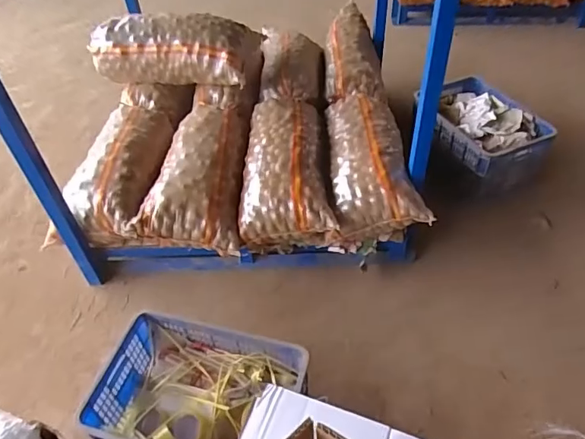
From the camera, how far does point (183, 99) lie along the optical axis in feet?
7.115

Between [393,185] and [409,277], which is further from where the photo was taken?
[409,277]

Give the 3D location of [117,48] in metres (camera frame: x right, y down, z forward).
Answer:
(-0.733, -0.718, 1.985)

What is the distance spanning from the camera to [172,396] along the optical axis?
135.5 cm

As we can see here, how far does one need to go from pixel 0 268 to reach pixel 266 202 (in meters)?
1.179

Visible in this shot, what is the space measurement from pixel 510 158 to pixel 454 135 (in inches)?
9.26

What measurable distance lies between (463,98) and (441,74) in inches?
36.84

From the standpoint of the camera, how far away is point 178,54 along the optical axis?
195.3cm

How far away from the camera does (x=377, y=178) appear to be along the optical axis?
1.597 meters

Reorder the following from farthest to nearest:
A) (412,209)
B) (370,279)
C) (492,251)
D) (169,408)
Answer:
(492,251)
(370,279)
(412,209)
(169,408)

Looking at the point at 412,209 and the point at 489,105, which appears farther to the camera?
the point at 489,105

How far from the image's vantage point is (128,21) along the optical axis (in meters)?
1.981

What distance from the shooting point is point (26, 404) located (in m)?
1.535

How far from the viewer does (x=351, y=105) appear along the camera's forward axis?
190.2 centimetres

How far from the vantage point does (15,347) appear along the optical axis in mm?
1689

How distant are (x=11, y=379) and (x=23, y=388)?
0.061 m

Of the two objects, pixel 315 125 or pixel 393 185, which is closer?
pixel 393 185

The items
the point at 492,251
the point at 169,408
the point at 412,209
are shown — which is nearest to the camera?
the point at 169,408

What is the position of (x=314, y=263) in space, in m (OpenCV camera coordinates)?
(0.089, 0.176, 1.877)

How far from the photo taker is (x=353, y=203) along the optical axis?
5.262 ft

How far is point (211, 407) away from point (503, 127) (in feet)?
5.198

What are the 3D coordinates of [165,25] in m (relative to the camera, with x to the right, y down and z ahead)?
(-0.526, -0.802, 1.959)

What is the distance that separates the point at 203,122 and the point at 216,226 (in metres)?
0.486
